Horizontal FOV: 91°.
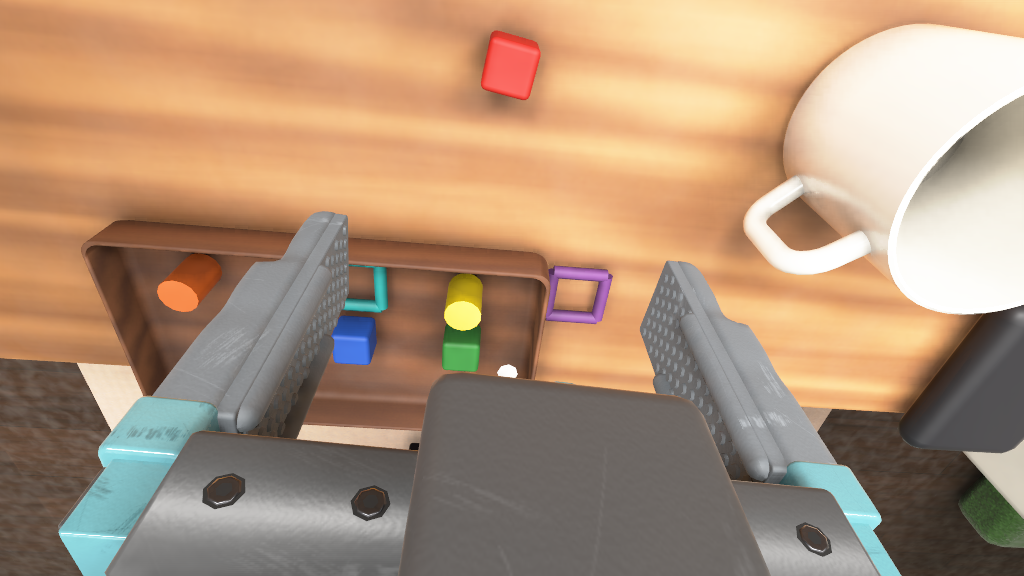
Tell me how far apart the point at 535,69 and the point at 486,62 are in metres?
0.023

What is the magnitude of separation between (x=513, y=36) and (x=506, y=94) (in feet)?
0.090

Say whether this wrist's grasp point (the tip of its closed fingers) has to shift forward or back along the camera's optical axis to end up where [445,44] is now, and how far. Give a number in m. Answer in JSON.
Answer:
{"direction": "forward", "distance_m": 0.091}

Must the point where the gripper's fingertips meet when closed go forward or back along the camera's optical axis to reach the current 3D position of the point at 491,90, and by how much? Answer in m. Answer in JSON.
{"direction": "forward", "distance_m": 0.081}

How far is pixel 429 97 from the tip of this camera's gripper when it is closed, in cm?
14.7

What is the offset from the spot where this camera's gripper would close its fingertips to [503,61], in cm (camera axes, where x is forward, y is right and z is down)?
(7.3, -0.2, -9.9)

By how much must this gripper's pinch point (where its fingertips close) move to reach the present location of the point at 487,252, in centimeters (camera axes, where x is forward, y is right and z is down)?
(14.7, -1.3, -1.8)

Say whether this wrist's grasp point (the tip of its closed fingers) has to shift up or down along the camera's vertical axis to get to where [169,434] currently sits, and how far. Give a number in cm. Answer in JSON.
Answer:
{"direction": "down", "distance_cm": 2.6}

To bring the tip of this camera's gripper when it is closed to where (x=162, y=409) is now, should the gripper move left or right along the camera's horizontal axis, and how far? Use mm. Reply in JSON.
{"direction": "left", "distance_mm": 53}

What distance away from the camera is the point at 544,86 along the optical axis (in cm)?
26.1

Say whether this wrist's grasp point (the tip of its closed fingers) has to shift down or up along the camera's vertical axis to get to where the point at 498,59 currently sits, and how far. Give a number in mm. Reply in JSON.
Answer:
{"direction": "up", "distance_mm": 100}

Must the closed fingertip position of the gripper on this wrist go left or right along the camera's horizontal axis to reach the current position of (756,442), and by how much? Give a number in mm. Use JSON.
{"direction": "right", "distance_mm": 50}

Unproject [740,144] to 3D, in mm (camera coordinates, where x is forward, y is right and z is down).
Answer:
(280, 126, -79)

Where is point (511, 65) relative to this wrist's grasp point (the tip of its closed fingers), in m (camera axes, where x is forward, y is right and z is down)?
(0.074, 0.002, -0.098)

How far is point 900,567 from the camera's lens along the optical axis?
2052 mm

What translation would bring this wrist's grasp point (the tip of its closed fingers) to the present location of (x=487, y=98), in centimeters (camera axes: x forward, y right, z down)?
(10.6, -1.1, -9.5)

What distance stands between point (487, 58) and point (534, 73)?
0.023 metres

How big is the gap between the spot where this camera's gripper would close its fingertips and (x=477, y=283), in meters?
0.160

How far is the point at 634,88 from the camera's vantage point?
0.860 ft

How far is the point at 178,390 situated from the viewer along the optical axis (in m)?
0.085
